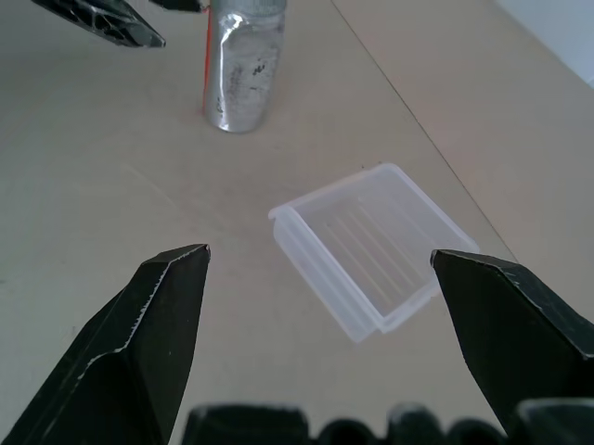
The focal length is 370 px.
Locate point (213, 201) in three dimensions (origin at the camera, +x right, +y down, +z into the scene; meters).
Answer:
(-0.059, -0.015, 0.272)

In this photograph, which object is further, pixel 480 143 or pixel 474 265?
pixel 480 143

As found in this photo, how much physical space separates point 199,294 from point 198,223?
168 millimetres

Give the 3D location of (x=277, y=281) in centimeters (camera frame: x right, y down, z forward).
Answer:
(-1.0, 4.0, 24.7)

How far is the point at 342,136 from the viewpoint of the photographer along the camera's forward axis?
14.03 inches

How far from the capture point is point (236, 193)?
0.924ft

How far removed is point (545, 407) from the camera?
0.164 ft

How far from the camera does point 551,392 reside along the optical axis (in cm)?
6.2

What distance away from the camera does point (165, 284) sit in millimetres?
73

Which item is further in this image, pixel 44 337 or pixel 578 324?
pixel 44 337

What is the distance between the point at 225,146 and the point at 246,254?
10.7 cm

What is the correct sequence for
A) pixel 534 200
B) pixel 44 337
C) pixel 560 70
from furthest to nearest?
pixel 560 70 > pixel 534 200 > pixel 44 337

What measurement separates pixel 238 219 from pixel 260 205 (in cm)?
2.2

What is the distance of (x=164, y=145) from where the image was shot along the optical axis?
0.958 ft

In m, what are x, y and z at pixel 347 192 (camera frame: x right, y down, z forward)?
(0.046, -0.024, 0.306)

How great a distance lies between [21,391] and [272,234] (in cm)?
16.6

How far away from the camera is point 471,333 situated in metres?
0.09

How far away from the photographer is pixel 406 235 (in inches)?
11.67

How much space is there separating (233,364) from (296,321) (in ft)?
0.16

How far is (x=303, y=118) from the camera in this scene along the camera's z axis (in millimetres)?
358

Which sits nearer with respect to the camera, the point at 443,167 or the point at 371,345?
the point at 371,345

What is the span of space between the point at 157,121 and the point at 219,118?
0.05 meters

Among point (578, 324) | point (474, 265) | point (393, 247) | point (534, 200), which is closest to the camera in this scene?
point (578, 324)
